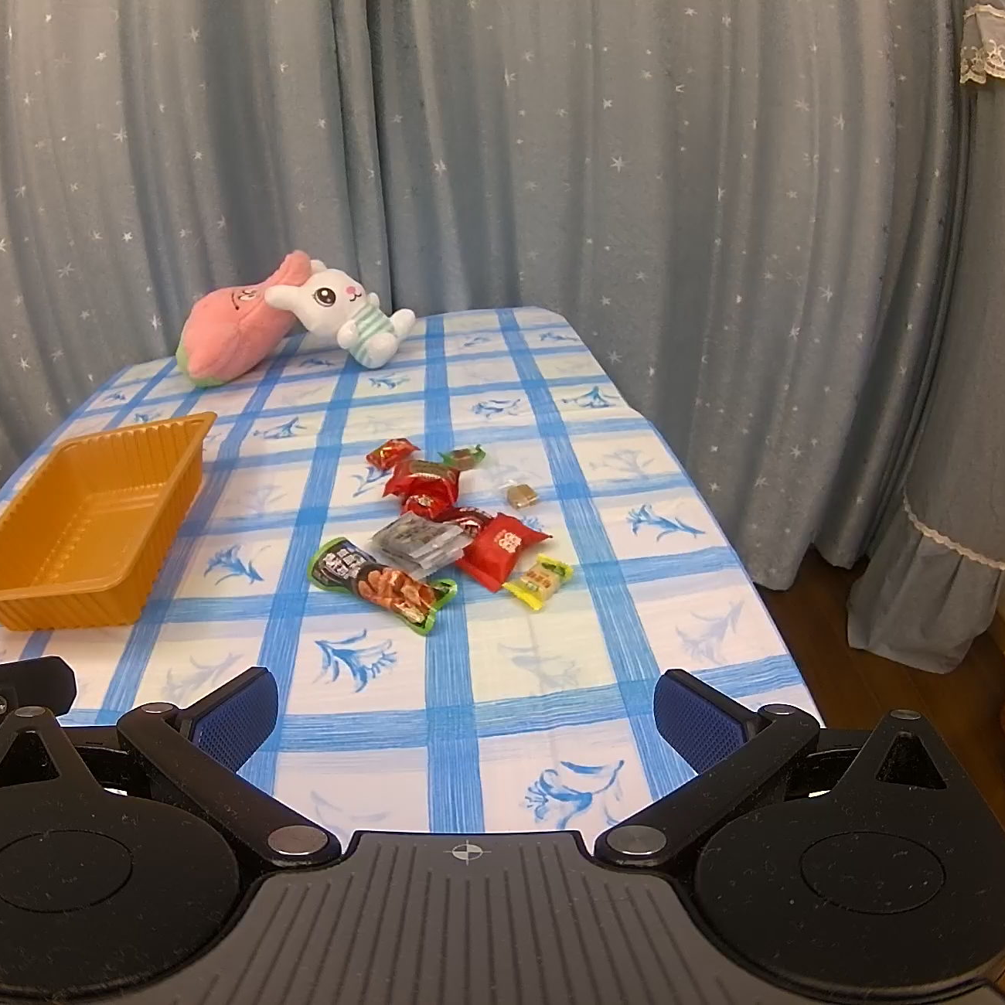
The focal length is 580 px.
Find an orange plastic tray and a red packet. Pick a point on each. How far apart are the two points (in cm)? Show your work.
Orange plastic tray: at (74, 553), depth ≈ 49.1 cm
Red packet: at (491, 556), depth ≈ 42.2 cm
Offset across the image ≈ 41.7 cm
Depth offset = 49.1 − 42.2 = 6.9 cm
Straight-line distance = √(offset across the image² + depth offset²) = √(41.7² + 6.9²) = 42.3 cm
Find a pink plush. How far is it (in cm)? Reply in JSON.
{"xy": [229, 333], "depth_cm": 70.9}
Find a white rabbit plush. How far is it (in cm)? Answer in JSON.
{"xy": [332, 304], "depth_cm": 69.5}
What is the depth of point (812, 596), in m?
1.37
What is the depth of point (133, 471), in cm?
56.4
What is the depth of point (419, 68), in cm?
67.2
